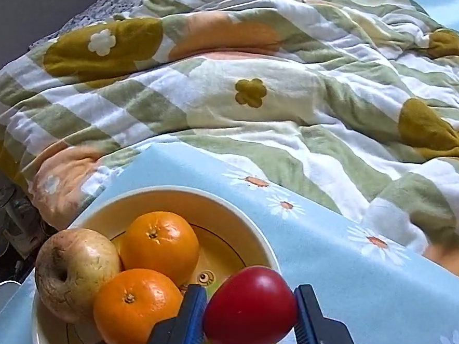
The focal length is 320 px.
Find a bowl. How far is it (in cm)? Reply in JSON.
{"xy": [267, 247], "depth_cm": 21.7}
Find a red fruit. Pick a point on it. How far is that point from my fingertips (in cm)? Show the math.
Where the fingertips would meet: at (249, 302), depth: about 12.9 cm
Red fruit: at (249, 310), depth: about 9.9 cm
Ahead = object depth - fingertip depth = 9.9 - 12.9 = -3.0 cm
Right of the fingertips: about 0.0 cm
Down from the fingertips: about -0.6 cm
Straight-line distance = sqrt(ahead^2 + right^2 + down^2) = sqrt((-3.0)^2 + 0.0^2 + (-0.6)^2) = 3.1 cm
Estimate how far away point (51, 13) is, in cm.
83.0
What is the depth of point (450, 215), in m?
0.38
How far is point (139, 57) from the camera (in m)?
0.69
